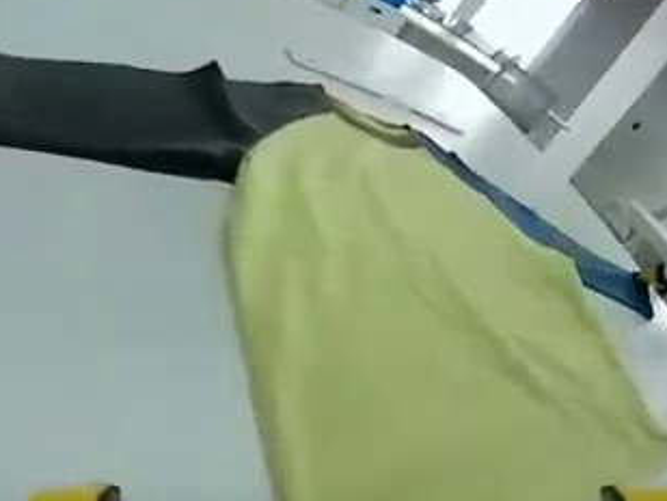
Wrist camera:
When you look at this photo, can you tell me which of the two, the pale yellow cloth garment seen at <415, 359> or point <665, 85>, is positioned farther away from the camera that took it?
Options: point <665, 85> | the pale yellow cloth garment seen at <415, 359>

point <665, 85>

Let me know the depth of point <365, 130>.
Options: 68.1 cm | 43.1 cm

43.1 cm

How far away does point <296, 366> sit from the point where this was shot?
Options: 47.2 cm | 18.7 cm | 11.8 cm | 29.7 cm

18.7 cm

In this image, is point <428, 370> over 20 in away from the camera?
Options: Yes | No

No

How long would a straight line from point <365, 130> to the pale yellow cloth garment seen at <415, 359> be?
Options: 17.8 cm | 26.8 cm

26.8 cm

